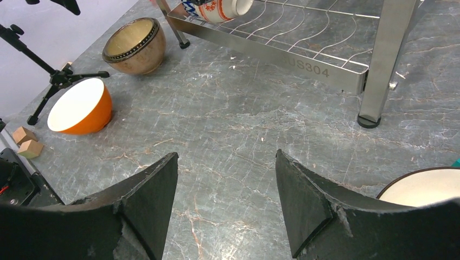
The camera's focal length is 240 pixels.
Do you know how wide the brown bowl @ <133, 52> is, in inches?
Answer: 4.5 inches.
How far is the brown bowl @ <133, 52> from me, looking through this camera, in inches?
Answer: 16.4 inches.
